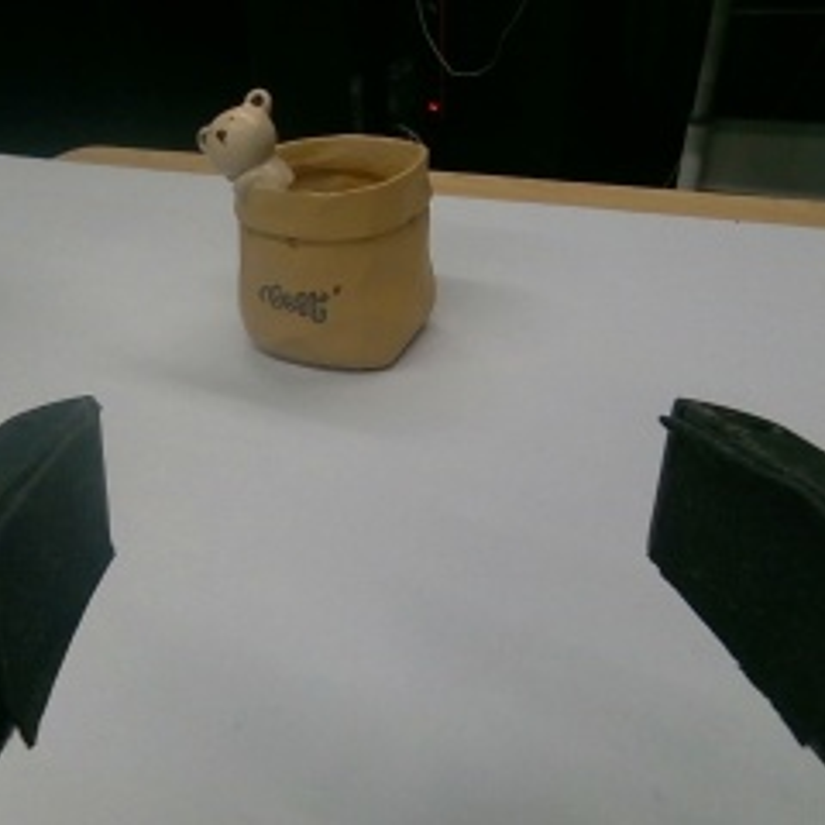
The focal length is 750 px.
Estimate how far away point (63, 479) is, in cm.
8.2
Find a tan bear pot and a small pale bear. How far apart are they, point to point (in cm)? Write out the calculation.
Tan bear pot: at (338, 287), depth ~ 28.5 cm
Small pale bear: at (238, 139), depth ~ 27.3 cm
Offset across the image ~ 6.4 cm
Depth offset = 28.5 - 27.3 = 1.2 cm
Straight-line distance = sqrt(offset across the image**2 + depth offset**2) = sqrt(6.4**2 + 1.2**2) = 6.5 cm
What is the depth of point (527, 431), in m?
0.265
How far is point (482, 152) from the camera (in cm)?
177.1
